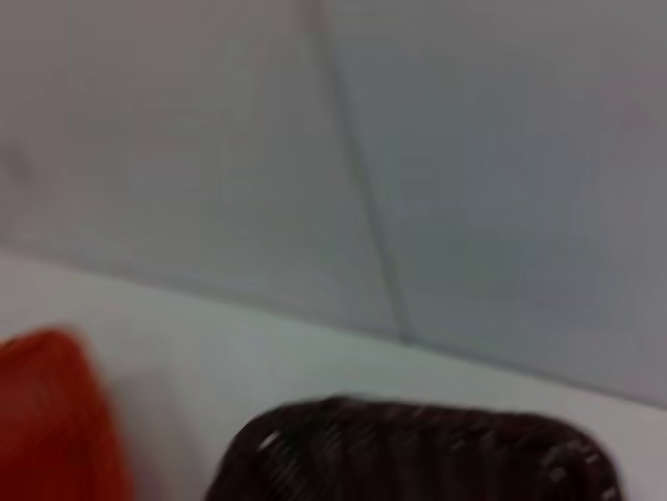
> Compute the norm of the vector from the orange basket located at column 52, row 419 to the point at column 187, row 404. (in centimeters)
roughly 9.8 cm
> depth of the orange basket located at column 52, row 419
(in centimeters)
roughly 48.0 cm
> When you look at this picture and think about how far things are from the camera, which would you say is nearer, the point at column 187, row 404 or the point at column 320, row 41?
the point at column 320, row 41
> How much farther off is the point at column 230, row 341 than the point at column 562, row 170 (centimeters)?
roughly 23.2 cm
